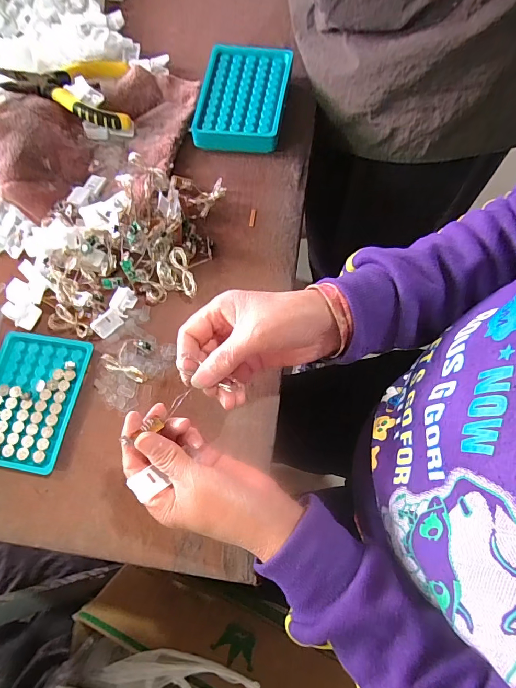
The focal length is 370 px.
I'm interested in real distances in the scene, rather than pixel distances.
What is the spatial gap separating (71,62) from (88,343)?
361 millimetres

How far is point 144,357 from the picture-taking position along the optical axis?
35.9 cm

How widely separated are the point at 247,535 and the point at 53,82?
53.7 centimetres

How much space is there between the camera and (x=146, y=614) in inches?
18.22

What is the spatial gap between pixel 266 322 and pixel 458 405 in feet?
0.44

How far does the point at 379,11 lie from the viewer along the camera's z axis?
40.2cm

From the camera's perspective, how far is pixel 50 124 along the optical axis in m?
0.46

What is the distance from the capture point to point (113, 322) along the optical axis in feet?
1.24

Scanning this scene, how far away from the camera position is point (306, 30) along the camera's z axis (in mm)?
483

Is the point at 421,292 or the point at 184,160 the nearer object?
the point at 421,292

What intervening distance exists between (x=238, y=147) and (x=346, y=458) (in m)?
0.45

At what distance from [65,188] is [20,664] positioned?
2.514 feet

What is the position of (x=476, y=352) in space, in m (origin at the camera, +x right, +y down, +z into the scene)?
(0.135, 0.010, 0.239)

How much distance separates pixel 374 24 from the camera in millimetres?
412

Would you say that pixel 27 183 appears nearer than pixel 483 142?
Yes

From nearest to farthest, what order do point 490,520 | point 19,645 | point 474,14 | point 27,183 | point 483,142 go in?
point 490,520, point 474,14, point 27,183, point 483,142, point 19,645

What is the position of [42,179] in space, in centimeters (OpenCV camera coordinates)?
(-23.2, -16.6, 43.0)

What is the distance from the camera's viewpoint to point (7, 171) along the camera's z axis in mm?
412

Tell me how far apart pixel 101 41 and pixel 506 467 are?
652 mm

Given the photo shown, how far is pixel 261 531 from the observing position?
0.748 feet

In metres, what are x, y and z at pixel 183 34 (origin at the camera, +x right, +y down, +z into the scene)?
(-0.104, -0.404, 0.595)

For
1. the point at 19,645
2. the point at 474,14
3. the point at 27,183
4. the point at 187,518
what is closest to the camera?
the point at 187,518
